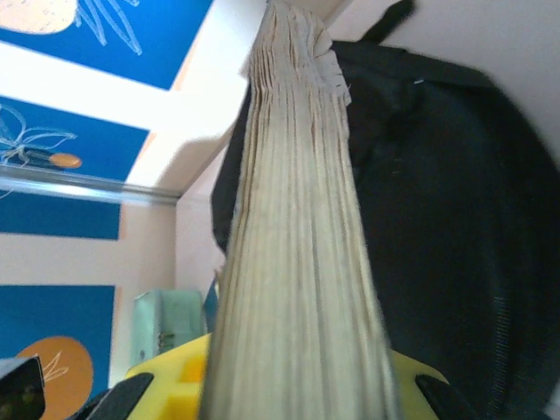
Q1. From the camera, how far is the bag near (441, 228)? In inches, please. Number only.
A1. 8.8

Q2. What's the depth of pixel (149, 67) in this frame? In inches, please. Number only.
A2. 20.8

Q3. From the camera, how far is pixel (194, 172)? In inches, please. Number only.
A3. 33.3

Q4. Which would the camera see as farther away: pixel (396, 178) or pixel (155, 368)?
A4. pixel (396, 178)

Q5. What's the straight distance from the bag near (441, 228) over to pixel (149, 67)? In inches, please. Number only.
A5. 19.2

Q6. For this image, determine the depth of pixel (361, 112). In inches, please. Number only.
A6. 11.2

Q7. Which object lies further away from the lens, pixel (468, 200) or pixel (151, 320)?
A7. pixel (151, 320)

